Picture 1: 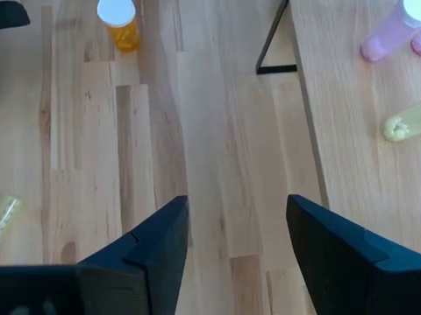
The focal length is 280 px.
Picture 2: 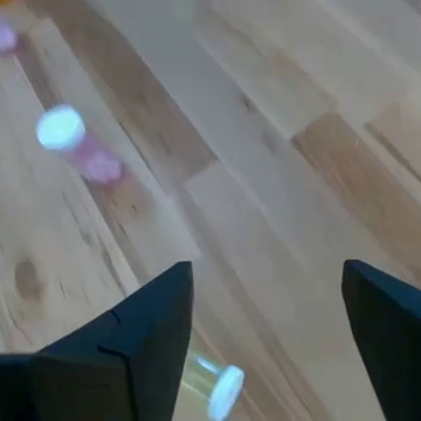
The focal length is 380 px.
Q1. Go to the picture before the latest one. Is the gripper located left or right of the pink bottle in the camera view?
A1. left

